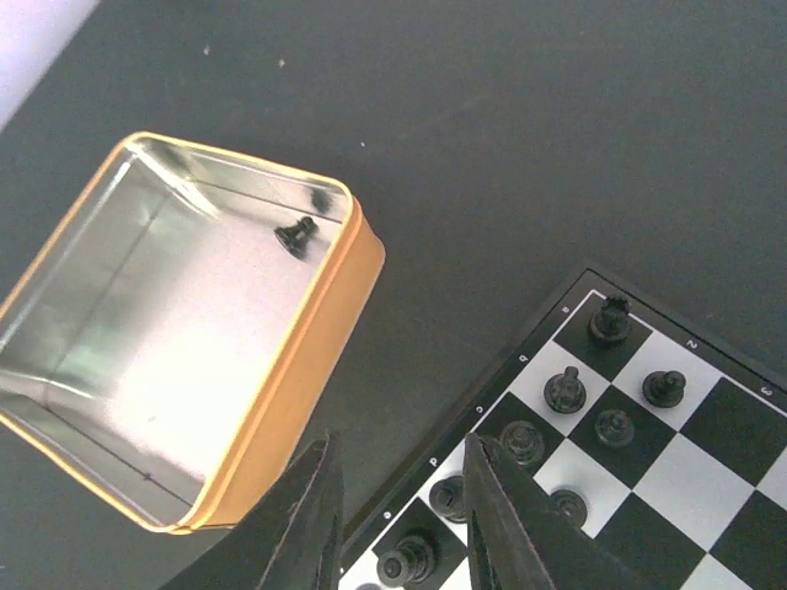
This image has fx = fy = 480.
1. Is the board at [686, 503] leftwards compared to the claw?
Nope
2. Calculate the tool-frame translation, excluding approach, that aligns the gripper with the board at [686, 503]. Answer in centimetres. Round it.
11 centimetres right; 8 centimetres down
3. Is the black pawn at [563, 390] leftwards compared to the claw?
Nope
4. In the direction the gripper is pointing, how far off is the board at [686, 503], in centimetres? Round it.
6 centimetres
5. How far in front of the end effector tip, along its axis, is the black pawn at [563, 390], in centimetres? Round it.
9 centimetres
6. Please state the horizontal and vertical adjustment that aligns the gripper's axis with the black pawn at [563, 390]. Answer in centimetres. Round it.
7 centimetres right; 5 centimetres down
